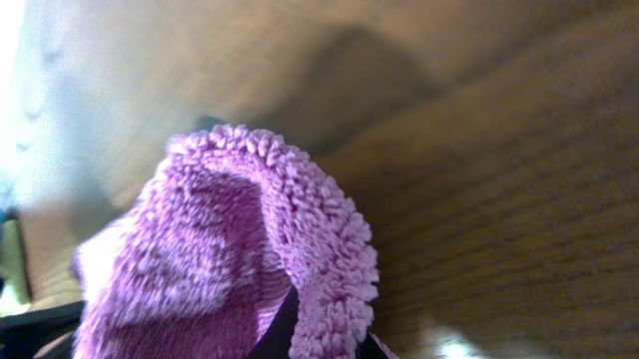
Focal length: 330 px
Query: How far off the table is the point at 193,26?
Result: It's 0.000 meters up.
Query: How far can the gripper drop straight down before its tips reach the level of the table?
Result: The tips are 0.018 meters up.
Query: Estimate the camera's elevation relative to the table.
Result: It's 0.088 meters up.
